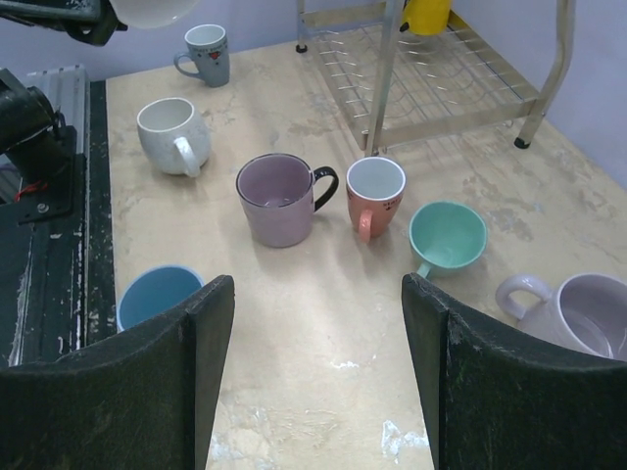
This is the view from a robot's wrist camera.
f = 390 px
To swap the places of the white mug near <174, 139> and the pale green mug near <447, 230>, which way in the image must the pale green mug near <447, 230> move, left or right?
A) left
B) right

A

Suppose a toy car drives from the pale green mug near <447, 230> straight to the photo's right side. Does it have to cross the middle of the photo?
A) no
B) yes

A

